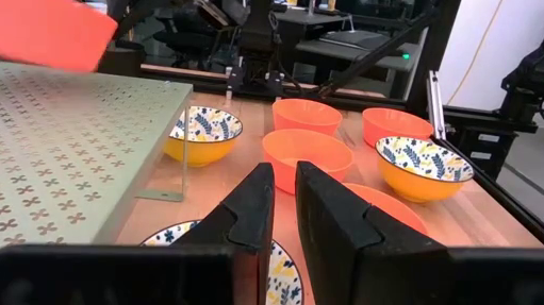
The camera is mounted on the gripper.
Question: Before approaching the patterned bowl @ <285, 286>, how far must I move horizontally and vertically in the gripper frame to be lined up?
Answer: Right 1.1 centimeters; down 13.3 centimeters

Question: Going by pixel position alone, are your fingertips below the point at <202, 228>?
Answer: Nope

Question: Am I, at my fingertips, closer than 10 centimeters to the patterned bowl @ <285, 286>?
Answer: Nope

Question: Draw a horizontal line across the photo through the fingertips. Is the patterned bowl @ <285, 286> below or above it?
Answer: Below

